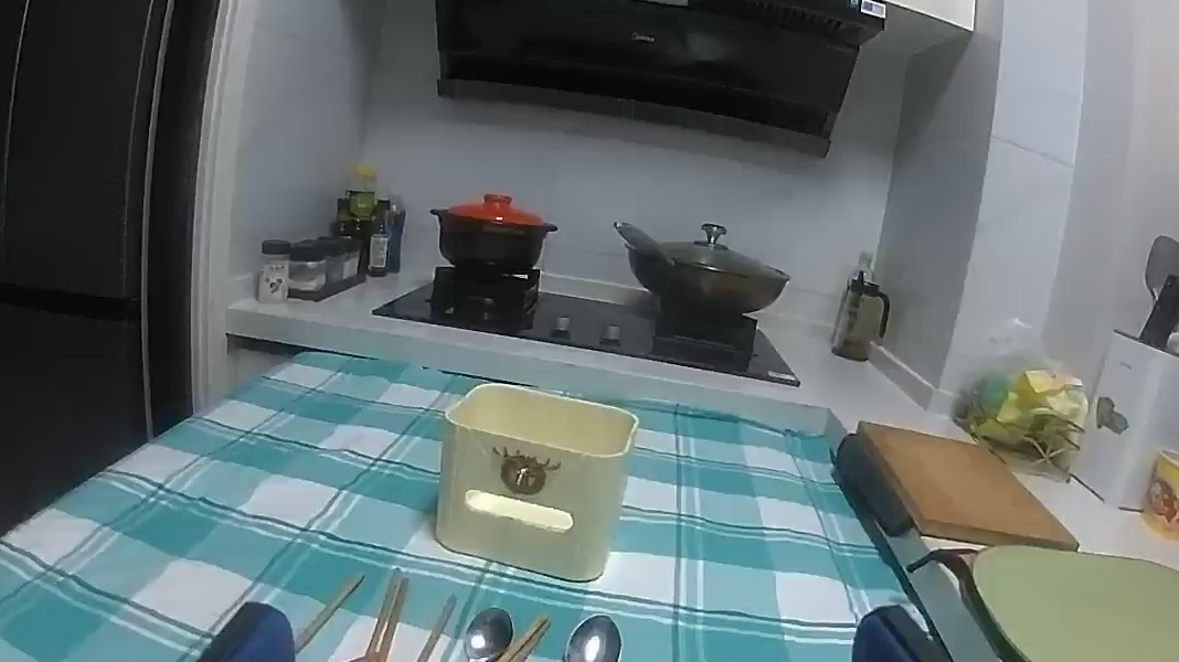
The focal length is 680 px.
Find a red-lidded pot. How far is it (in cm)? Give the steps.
Position in the image: (486, 232)
Edges: (439, 233), (548, 233)
Size in the image = 548 − 439 = 109 px
Actual size ≈ 20.7 cm
Depth = focal length × actual size / size in the image = 680 × 20.7 / 109 = 129.1 cm
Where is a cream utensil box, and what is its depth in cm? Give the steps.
Position in the image: (529, 467)
Edges: (442, 461), (622, 500)
Size in the image = √((622 − 442)² + (500 − 461)²) = 184 px
Actual size ≈ 15.8 cm
Depth = focal length × actual size / size in the image = 680 × 15.8 / 184 = 58.4 cm
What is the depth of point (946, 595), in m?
0.534
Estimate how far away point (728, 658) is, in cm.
50.6
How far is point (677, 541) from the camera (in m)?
0.677
